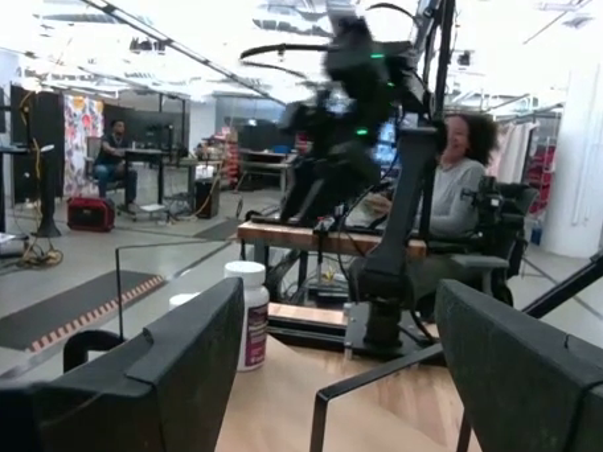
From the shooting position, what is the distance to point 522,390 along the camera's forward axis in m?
0.070

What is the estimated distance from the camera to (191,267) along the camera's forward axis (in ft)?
12.761

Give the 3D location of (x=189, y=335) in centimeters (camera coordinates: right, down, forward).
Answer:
(-1.9, 1.9, 7.3)

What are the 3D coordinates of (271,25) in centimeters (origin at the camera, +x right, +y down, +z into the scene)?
(-35.3, -239.1, 508.9)

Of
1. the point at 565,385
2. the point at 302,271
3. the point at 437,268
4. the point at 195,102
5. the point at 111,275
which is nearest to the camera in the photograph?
the point at 565,385

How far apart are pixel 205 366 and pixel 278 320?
72.2 cm

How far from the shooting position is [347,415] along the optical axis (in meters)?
0.469

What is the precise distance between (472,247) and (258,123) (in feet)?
16.577

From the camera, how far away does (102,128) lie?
538.3 centimetres

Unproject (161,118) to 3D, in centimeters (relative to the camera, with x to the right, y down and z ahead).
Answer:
(-178.0, -137.8, 548.9)

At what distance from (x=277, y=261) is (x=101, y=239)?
120.11 inches

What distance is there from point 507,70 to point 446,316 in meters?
5.690

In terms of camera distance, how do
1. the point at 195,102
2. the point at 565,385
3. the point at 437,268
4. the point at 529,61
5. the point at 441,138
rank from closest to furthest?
1. the point at 565,385
2. the point at 441,138
3. the point at 437,268
4. the point at 529,61
5. the point at 195,102

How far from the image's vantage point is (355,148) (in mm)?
490

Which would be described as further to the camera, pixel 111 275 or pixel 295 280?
pixel 111 275

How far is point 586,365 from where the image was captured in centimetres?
6.3

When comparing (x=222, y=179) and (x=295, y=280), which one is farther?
(x=222, y=179)

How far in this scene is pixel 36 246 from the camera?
151.43 inches

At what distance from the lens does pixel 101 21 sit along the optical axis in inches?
202.99

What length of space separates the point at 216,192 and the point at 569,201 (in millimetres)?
4141

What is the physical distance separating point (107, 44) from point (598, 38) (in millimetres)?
5513

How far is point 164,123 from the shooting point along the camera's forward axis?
5502mm

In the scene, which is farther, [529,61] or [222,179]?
[222,179]
